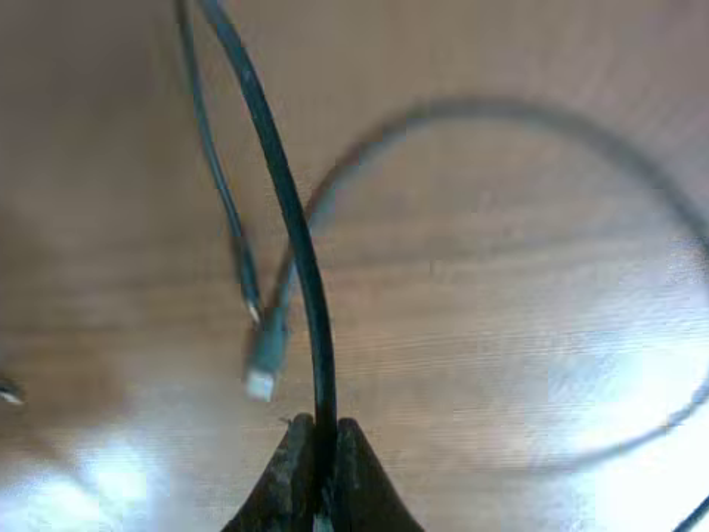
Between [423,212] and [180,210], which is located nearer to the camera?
[423,212]

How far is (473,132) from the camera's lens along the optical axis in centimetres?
21.6

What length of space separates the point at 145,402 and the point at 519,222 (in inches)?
8.91

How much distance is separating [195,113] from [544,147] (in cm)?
16.6

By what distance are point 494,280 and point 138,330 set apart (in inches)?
7.62

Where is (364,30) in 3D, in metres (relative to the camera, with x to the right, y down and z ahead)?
(0.004, -0.106, 0.216)

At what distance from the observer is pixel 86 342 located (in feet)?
0.896

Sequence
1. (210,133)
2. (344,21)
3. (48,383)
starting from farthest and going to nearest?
(48,383) > (210,133) > (344,21)

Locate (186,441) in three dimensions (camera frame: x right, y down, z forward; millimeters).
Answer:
(-98, 102, 273)

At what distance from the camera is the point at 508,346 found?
231mm

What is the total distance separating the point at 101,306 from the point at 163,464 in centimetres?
10.1

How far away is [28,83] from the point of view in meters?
0.249

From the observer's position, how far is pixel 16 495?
0.305 metres

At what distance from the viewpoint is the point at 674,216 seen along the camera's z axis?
20.8 centimetres

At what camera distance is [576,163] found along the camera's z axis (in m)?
0.211

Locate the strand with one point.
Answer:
[291,222]

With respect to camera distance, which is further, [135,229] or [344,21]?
[135,229]

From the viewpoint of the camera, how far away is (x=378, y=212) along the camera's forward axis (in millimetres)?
230
